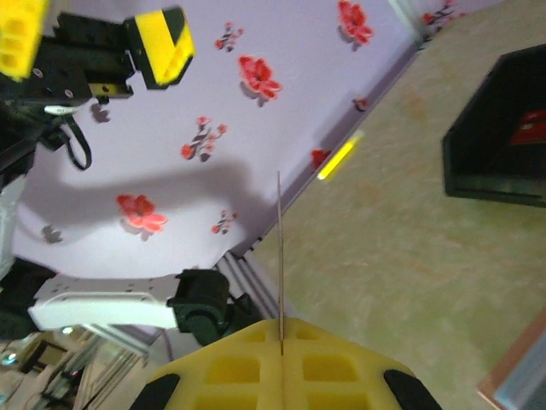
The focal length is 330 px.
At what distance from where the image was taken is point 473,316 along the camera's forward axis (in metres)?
0.311

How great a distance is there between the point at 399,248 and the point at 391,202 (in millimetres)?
92

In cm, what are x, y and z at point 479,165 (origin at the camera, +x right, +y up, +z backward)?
(24.6, 4.9, -39.7)

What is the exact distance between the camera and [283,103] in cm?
78.5

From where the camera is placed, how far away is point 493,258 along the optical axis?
0.333m

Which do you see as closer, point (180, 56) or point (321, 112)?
point (180, 56)

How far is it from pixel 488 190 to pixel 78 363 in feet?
4.058

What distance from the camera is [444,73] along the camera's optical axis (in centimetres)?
62.5

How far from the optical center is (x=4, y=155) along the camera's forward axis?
31.5 centimetres

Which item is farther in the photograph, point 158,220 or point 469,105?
point 158,220

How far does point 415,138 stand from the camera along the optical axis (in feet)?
1.840

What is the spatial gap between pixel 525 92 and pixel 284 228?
17.58 inches

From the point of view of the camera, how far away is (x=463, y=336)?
30.6 cm

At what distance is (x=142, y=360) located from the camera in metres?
0.762

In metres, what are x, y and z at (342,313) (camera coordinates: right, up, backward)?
(0.087, -0.140, -0.429)

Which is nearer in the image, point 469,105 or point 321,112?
point 469,105

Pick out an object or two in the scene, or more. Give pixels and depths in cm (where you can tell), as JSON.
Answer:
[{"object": "holder", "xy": [522, 386], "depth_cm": 24.5}, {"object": "credit card", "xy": [280, 256]}]

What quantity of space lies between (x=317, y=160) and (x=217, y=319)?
0.515 meters
